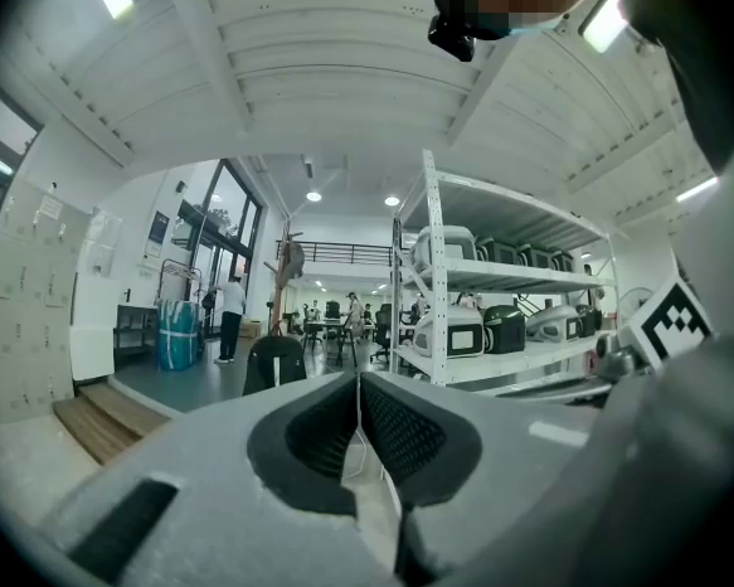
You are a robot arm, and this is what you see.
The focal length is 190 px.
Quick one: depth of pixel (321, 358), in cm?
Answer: 366.2 cm
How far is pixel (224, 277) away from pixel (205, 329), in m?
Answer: 1.448 m
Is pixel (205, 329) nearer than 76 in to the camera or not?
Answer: no
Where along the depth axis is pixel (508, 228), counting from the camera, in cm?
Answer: 117.2 cm
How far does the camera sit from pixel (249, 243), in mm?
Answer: 5489 mm
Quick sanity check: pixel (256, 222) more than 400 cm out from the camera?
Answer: yes
